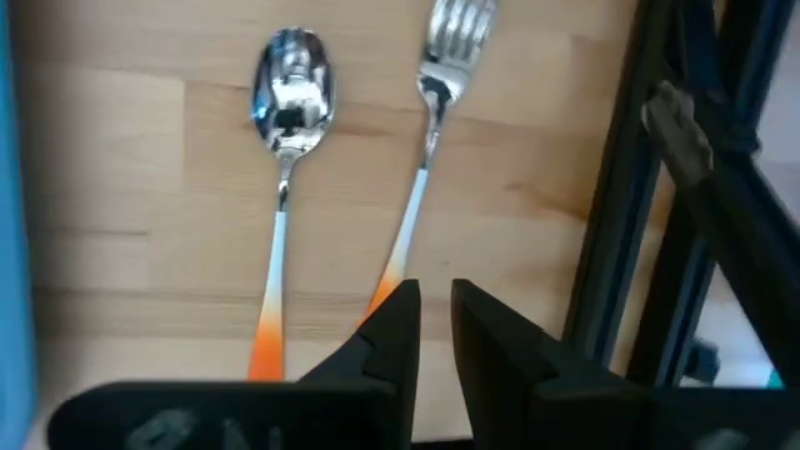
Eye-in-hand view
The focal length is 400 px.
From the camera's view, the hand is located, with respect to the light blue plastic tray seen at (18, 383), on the right.
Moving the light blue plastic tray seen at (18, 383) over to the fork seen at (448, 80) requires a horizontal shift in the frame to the right.
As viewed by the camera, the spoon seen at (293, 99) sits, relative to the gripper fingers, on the left.
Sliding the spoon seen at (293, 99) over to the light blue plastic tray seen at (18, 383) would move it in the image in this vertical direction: down.
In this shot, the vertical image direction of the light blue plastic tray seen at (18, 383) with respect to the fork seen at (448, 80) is down.
